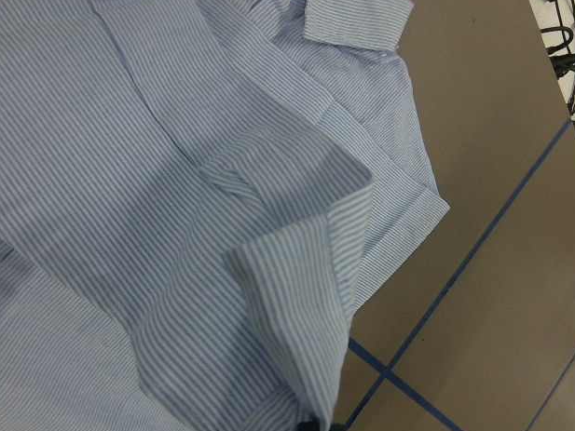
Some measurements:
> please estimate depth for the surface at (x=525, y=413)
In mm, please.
701
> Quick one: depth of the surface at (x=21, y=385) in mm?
291
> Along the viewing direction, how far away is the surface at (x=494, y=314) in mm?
577
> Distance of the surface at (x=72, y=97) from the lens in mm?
257
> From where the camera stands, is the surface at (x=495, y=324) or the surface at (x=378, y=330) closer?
surface at (x=378, y=330)
